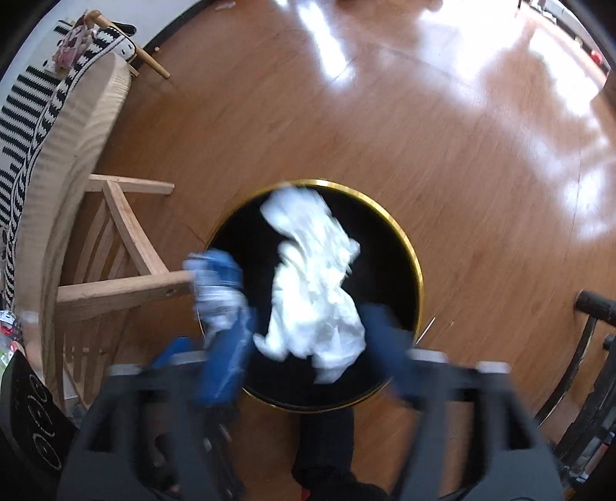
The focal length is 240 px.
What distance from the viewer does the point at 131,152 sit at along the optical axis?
0.72 m

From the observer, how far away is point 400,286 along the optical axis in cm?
21.9

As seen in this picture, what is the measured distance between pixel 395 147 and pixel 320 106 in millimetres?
228

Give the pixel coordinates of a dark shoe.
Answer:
[327,442]

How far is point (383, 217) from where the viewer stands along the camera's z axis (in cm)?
21.5

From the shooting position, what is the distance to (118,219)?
33.0 cm

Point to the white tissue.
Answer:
(316,281)

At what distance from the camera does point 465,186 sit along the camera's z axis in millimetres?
424

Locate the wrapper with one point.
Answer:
(216, 278)

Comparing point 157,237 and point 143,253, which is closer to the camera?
point 143,253

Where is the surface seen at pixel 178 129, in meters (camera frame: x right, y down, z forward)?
(-0.464, -0.434, 0.658)

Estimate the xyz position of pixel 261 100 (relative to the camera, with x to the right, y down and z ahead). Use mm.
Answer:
(-143, -450, 583)

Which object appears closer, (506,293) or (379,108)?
(506,293)

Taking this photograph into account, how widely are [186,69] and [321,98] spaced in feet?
2.55

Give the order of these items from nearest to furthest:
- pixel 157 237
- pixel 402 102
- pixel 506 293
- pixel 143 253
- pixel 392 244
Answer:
pixel 392 244 → pixel 143 253 → pixel 506 293 → pixel 402 102 → pixel 157 237

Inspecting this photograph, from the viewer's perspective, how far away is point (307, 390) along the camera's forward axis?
0.797 ft

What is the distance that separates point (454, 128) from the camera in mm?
440

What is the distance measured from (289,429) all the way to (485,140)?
86.9cm

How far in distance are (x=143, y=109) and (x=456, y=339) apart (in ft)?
4.77

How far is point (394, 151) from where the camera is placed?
0.47m
